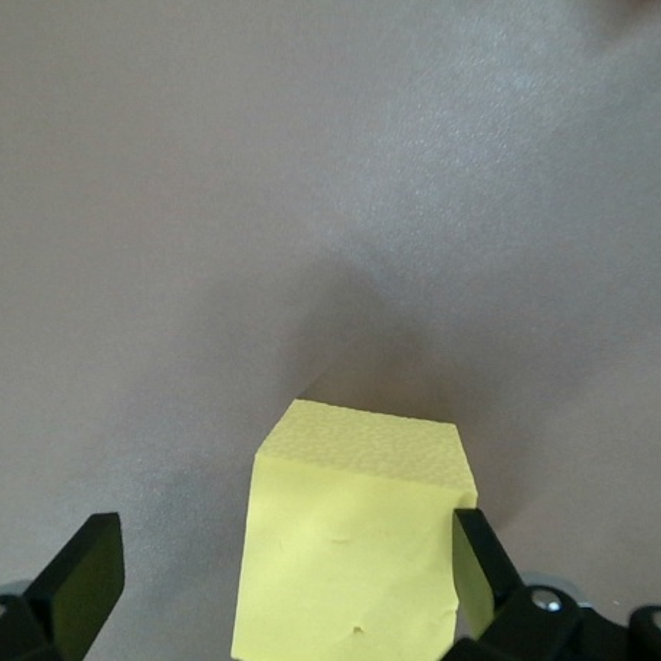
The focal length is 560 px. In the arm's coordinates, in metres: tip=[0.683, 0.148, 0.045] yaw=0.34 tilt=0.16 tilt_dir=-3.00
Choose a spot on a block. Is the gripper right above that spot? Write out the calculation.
Block: pixel (358, 490)
Going straight down, the gripper lands at: (288, 519)
Error right in the image ≈ 0.022 m
Error up in the image ≈ 0.014 m
Image right, in the arm's axes = (cos(yaw), sin(yaw)) = (cos(0.34), sin(0.34)) = (0.943, 0.333)
Image up, in the arm's axes = (-sin(yaw), cos(yaw)) = (-0.333, 0.943)
Move = error right × image right + error up × image up = 0.022 × (0.943, 0.333) + 0.014 × (-0.333, 0.943) = (0.016, 0.021) m
Target = tip + move = (0.683, 0.148) + (0.016, 0.021) = (0.699, 0.169) m
Distance to move = √(0.016² + 0.021²) = 0.026 m
Lined up (within 0.02 m)? 0.026 ≥ 0.02, so no
